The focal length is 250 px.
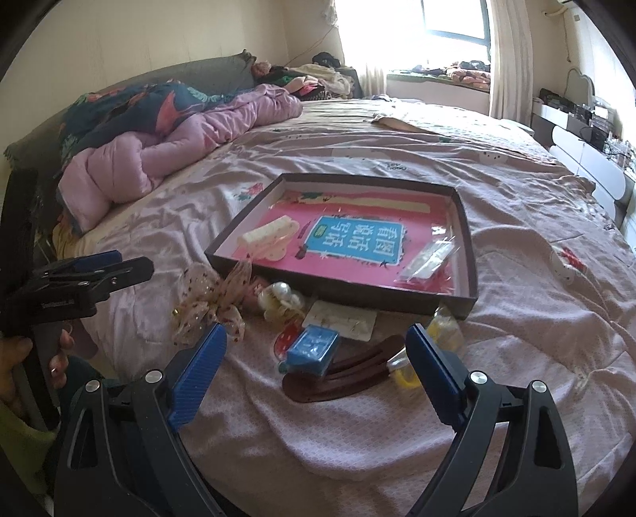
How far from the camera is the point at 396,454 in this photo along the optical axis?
0.121 metres

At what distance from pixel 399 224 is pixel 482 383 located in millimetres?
287

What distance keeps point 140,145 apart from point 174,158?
14.0 cm

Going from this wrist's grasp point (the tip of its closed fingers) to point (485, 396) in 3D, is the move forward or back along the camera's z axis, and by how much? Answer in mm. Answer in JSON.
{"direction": "back", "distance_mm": 74}

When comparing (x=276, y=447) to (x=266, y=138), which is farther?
(x=266, y=138)

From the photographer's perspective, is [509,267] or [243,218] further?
[243,218]

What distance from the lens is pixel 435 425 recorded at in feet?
0.452

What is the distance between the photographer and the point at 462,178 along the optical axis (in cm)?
41.5

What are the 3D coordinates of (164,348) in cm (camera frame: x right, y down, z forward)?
(-16.0, 9.3, 21.2)

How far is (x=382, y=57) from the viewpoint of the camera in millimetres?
1876

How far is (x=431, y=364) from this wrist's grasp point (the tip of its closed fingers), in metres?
0.065

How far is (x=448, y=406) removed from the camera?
0.065 meters

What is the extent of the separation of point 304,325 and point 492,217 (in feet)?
1.066

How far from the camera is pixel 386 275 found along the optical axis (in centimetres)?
26.4

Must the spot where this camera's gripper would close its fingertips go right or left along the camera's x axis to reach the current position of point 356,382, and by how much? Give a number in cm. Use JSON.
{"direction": "right", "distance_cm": 3.2}

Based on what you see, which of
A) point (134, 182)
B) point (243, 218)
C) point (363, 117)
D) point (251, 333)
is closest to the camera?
point (251, 333)

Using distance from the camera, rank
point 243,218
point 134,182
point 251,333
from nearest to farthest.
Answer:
point 251,333 < point 243,218 < point 134,182

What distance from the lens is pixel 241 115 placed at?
913 millimetres

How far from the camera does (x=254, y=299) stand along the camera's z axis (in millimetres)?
231

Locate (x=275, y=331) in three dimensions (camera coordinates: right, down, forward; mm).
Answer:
(-39, 67, 227)

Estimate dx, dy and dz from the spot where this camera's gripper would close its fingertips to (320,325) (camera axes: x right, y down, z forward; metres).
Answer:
(0.003, 0.021, 0.087)

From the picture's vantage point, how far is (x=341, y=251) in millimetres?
297

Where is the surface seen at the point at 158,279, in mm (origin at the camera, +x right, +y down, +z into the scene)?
(-221, 26, 291)

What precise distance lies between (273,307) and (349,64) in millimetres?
2929

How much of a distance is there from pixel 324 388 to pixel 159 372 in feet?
0.449

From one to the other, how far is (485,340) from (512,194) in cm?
34.5

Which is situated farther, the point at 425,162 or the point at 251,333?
the point at 425,162
